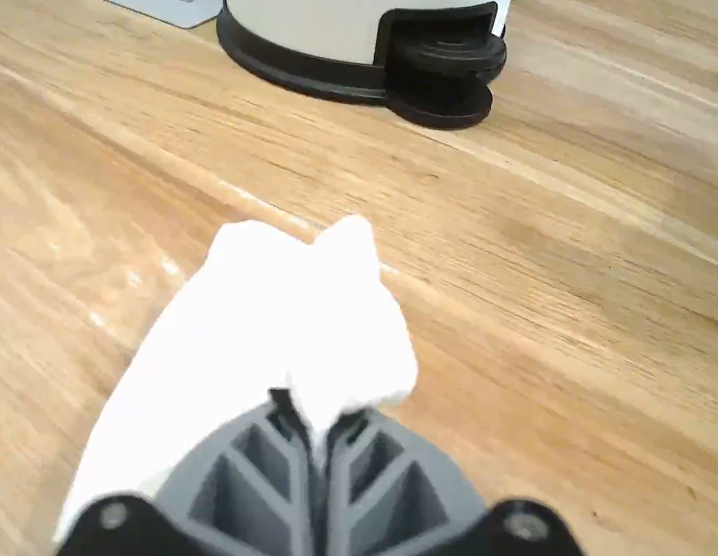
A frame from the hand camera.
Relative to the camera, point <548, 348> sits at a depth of 202 mm.
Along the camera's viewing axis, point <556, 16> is 418 mm out.
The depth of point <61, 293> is 190 mm.
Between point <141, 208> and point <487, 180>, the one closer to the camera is point <141, 208>.
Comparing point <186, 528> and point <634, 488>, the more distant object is point <634, 488>.
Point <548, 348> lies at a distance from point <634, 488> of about 53 mm.
